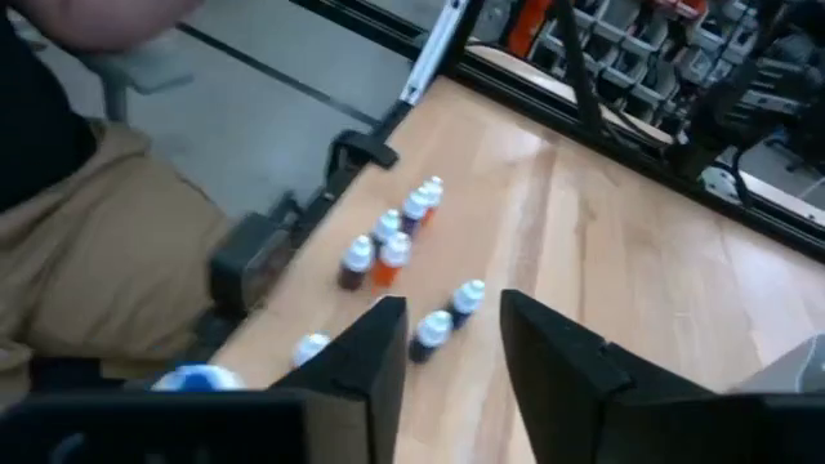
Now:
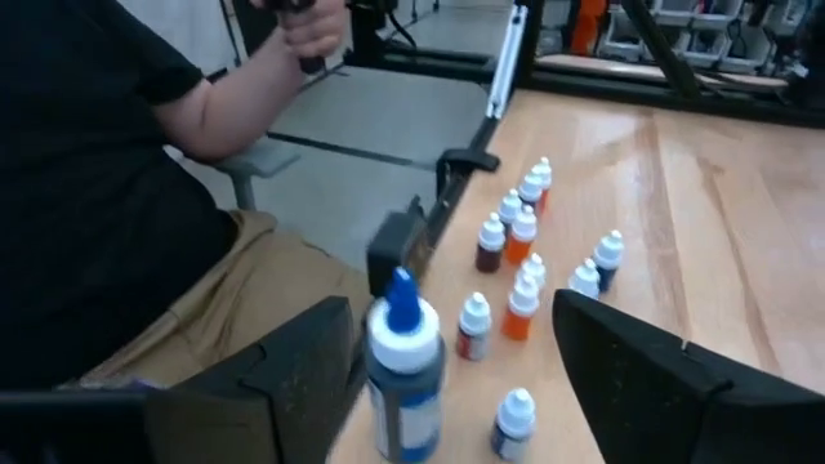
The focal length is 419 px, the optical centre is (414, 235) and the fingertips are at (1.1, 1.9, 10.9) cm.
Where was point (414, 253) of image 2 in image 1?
[268, 264]
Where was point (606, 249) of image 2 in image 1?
[466, 295]
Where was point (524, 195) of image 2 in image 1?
[407, 212]
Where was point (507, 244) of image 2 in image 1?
[373, 266]
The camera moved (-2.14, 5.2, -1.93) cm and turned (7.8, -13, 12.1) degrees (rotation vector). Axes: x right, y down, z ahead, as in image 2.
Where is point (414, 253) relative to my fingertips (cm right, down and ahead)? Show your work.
Same point in image 1: (268, 264)
Lens distortion: small
With the camera's turn undone = (268, 264) rotated by (-7.8, 13, -12.1) degrees = (381, 339)
Parallax in y = 339 − 253 = 86 px
Pixels from centre = 339 − 235 = 104 px
Depth = (focal length × move down − pixels from centre × move ahead) / parallax = (419 × 5.2 − 104 × (-1.93)) / 86 = (2178.8 − (-200.72)) / 86 = 2379.52 / 86 = 27.7 cm
Right of the camera = (x − centre x) × depth / focal length = (414 − 414) × 27.7 / 419 = 0.0 cm
Down from the camera = (y − centre y) × depth / focal length = (253 − 235) × 27.7 / 419 = 1.2 cm
From the fingertips = (right, down, depth) − fingertips = (0.0, 1.2, 27.7) − (1.1, 1.9, 10.9) = (-1.1, -0.7, 16.8) cm
Is that point where the fingertips would close? no
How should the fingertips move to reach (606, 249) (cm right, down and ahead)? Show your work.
Same point in image 1: (466, 295)
Lens distortion: small
With the camera's turn undone = (466, 295) rotated by (-7.8, 13, -12.1) degrees = (589, 336)
Parallax in y = 336 − 249 = 87 px
Pixels from centre = 336 − 235 = 101 px
Depth = (focal length × move down − pixels from centre × move ahead) / parallax = (419 × 5.2 − 101 × (-1.93)) / 87 = (2178.8 − (-194.93)) / 87 = 2373.73 / 87 = 27.3 cm
Right of the camera = (x − centre x) × depth / focal length = (606 − 414) × 27.3 / 419 = 12.5 cm
Down from the camera = (y − centre y) × depth / focal length = (249 − 235) × 27.3 / 419 = 0.9 cm
From the fingertips = (right, down, depth) − fingertips = (12.5, 0.9, 27.3) − (1.1, 1.9, 10.9) = (11.4, -1.0, 16.4) cm
Is that point where the fingertips would close? no
